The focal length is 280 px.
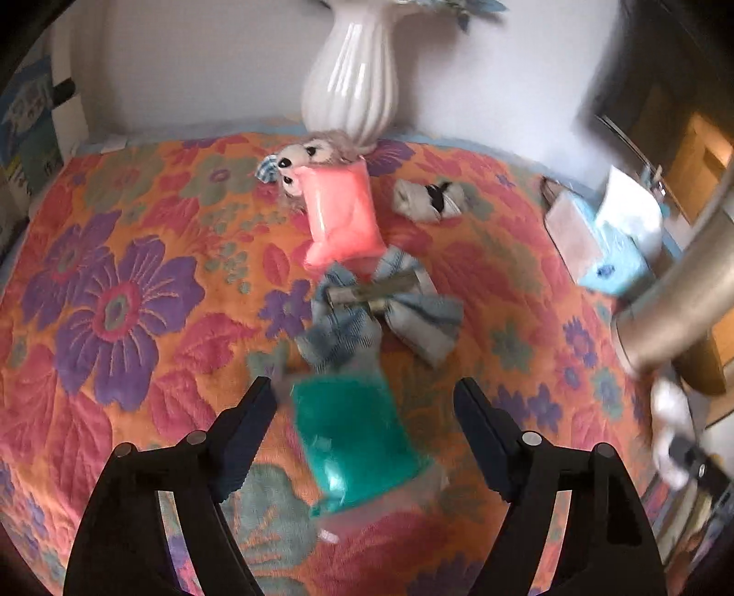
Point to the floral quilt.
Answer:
[114, 275]

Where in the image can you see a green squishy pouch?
[355, 447]

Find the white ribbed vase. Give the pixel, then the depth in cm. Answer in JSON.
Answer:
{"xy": [353, 78], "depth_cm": 17.7}

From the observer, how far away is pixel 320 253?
15.3 cm

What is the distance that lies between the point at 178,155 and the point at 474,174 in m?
0.318

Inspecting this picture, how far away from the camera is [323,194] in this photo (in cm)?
14.4

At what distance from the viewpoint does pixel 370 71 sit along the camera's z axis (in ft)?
0.573

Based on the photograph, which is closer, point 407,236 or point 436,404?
point 436,404

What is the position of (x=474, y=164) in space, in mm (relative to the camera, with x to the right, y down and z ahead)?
(134, -171, 291)

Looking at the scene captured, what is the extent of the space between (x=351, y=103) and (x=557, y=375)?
261 millimetres

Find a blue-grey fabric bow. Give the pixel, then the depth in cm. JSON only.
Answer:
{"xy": [419, 322], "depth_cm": 14.0}

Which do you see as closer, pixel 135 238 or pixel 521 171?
pixel 135 238

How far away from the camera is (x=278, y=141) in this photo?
0.241 m

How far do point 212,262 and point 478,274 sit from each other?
17.5 cm

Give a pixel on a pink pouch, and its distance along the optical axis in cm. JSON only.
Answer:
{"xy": [341, 216], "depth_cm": 14.9}

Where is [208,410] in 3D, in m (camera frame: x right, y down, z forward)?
(-0.070, 0.047, 0.107)

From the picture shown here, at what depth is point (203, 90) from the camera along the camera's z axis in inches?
9.15

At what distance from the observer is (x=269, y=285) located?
15.0 cm

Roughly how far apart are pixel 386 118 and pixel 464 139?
0.730 feet

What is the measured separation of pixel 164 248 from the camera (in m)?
0.148

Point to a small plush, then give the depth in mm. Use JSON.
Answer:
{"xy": [303, 158], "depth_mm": 149}

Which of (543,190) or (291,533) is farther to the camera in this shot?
(543,190)

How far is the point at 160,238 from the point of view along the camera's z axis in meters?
0.152
